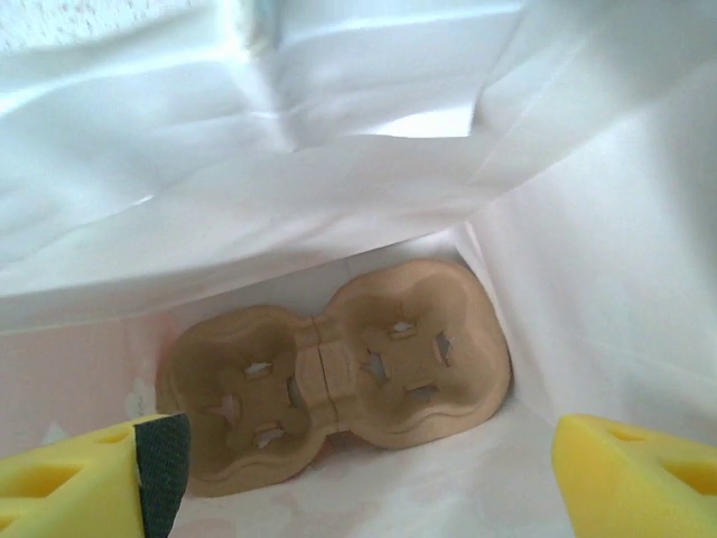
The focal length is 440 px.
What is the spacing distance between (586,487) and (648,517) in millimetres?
17

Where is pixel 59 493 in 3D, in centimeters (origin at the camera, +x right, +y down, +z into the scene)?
(-4.2, 3.1, 6.0)

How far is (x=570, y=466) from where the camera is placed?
0.09 meters

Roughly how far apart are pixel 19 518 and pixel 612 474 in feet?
0.28

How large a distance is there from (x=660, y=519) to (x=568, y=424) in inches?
1.03

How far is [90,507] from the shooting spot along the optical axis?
0.206 ft

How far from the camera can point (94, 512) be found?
0.06m

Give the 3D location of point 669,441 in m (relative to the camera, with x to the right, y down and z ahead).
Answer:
(0.053, 0.028, 0.074)

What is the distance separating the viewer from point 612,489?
0.07 m

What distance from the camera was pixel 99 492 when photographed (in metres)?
0.07

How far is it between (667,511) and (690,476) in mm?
14

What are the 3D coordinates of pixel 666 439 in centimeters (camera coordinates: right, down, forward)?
(5.2, 2.8, 7.4)

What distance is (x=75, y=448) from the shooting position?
7.4 centimetres

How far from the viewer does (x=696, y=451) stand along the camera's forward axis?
7.0cm

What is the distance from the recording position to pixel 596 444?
7.6 cm

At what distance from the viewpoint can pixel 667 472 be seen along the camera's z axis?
0.06 metres

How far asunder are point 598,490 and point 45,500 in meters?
0.09

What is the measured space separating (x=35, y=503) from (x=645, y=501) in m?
0.09
